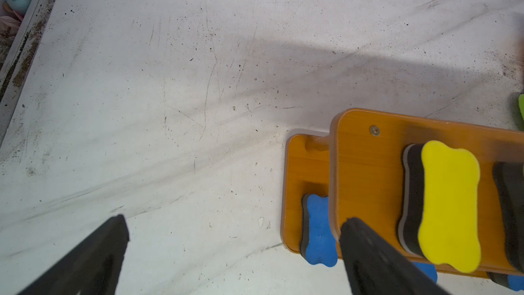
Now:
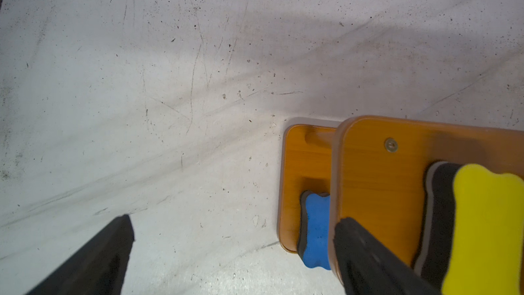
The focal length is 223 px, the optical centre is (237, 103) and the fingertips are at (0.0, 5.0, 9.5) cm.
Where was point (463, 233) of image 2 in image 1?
[431, 191]
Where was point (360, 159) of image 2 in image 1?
[351, 141]
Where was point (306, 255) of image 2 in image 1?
[308, 252]
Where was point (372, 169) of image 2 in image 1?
[361, 148]
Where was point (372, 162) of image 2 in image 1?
[361, 143]
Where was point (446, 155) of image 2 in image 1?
[417, 140]
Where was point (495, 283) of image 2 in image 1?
[458, 231]
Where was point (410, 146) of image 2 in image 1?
[389, 132]
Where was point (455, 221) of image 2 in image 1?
[425, 183]
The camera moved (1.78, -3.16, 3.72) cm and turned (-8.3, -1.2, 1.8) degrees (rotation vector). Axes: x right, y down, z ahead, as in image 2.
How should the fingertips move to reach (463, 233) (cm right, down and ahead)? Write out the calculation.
In image 1: (431, 191)
Lens distortion: small
With the camera's turn undone = (431, 191) rotated by (8.3, 1.2, -1.8) degrees = (433, 151)
Parallax in y = 151 - 233 = -82 px
Pixels from centre = 151 - 103 = 48 px
Depth = (focal length * move down - pixels from centre * move ahead) / parallax = (223 * (-3.16) - 48 * 3.72) / (-82) = (-704.68 - 178.56) / (-82) = -883.24 / (-82) = 10.8 cm
Right of the camera ~ 11.0 cm
Down from the camera ~ 5.9 cm
Offset = (right, down, depth) - fingertips = (11.0, 5.9, 10.8) - (0.0, 5.0, 9.5) = (11.0, 0.9, 1.3) cm
Would the fingertips close on that exact spot? no
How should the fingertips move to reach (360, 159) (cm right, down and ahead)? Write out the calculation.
In image 1: (351, 141)
Lens distortion: small
With the camera's turn undone = (351, 141) rotated by (8.3, 1.2, -1.8) degrees = (356, 105)
Parallax in y = 105 - 159 = -54 px
Pixels from centre = 105 - 103 = 2 px
Depth = (focal length * move down - pixels from centre * move ahead) / parallax = (223 * (-3.16) - 2 * 3.72) / (-54) = (-704.68 - 7.44) / (-54) = -712.12 / (-54) = 13.2 cm
Right of the camera ~ 7.3 cm
Down from the camera ~ 3.1 cm
Offset = (right, down, depth) - fingertips = (7.3, 3.1, 13.2) - (0.0, 5.0, 9.5) = (7.3, -1.9, 3.7) cm
Would the fingertips close on that exact spot? no
